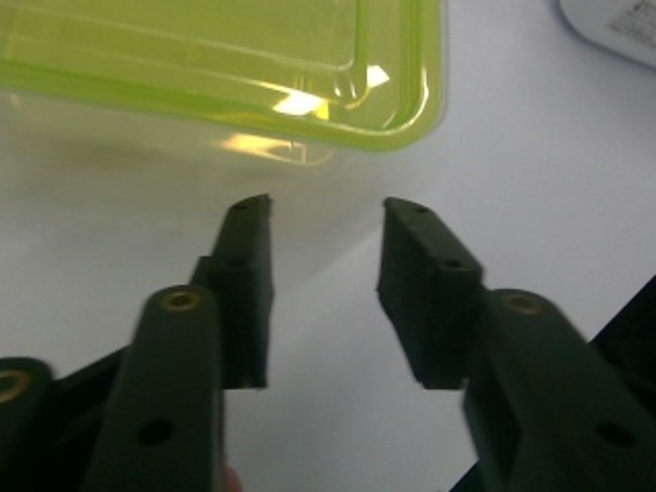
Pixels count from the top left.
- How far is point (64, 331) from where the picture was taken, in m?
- 0.131 m
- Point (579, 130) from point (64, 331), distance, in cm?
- 22.9 cm
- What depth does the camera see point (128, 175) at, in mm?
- 148 mm
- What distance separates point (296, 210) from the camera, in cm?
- 16.3 cm
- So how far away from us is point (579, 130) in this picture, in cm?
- 21.4 cm
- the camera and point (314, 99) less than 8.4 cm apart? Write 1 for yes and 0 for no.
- 0
